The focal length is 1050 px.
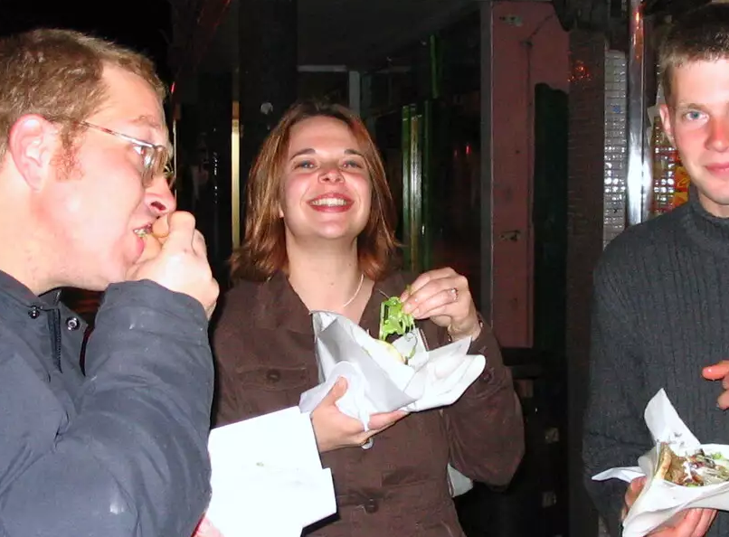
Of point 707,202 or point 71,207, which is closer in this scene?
point 71,207

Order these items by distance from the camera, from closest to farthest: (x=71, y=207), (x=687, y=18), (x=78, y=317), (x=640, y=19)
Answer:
(x=71, y=207), (x=78, y=317), (x=687, y=18), (x=640, y=19)

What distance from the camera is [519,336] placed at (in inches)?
298

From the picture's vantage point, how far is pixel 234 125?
1740 centimetres

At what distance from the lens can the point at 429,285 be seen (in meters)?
2.55

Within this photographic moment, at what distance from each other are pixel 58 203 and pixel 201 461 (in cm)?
50

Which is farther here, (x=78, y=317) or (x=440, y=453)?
(x=440, y=453)

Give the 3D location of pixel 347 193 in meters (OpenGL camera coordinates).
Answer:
(-0.04, 0.20, -2.74)

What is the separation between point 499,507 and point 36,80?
431 cm

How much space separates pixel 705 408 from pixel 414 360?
66 centimetres

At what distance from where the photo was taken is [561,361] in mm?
5619

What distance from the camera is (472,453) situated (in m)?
2.69

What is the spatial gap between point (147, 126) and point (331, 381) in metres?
0.75

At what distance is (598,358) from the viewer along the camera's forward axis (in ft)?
8.15

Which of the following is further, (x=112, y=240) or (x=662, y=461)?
(x=662, y=461)

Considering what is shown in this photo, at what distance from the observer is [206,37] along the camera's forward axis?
1090 cm

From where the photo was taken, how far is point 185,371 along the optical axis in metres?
1.54

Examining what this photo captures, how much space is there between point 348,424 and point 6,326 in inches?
34.7

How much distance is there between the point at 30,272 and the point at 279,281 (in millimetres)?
1102

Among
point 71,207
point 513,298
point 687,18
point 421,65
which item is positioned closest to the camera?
point 71,207

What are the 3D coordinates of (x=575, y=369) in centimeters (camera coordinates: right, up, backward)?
(115, -55, -563)

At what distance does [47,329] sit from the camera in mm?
1809

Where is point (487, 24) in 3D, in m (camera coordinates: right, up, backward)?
(0.87, 1.72, -7.46)
